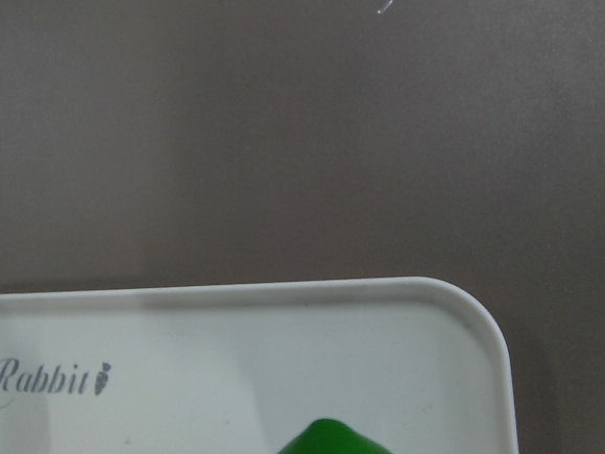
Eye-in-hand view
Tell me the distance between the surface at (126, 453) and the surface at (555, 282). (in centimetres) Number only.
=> 21.6
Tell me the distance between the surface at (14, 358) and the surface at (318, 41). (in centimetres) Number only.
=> 24.1
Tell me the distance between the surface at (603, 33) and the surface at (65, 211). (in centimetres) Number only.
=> 28.4
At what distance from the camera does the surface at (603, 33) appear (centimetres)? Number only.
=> 20.9
